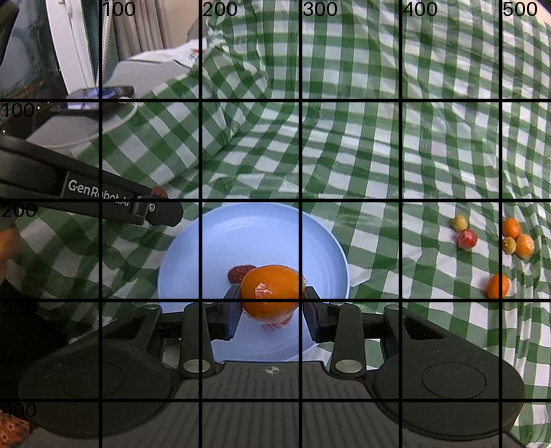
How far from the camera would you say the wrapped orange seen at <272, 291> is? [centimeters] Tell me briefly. Looks like 12.6 centimeters.
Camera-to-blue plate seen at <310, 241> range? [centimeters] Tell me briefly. The blue plate seen at <310, 241> sits about 29.9 centimeters away.
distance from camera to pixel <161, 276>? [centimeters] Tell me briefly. It's about 25.5 centimeters away.
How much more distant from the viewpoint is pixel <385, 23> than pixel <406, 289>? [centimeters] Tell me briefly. It's 11.5 centimeters farther away.
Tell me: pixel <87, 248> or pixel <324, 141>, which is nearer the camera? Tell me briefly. Closer: pixel <87, 248>
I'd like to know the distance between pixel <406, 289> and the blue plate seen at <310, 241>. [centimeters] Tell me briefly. About 12.7 centimeters, straight-line.
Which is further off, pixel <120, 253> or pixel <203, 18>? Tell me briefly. That's pixel <203, 18>.
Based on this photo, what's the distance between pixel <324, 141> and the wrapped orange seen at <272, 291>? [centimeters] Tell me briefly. About 40.2 centimeters.
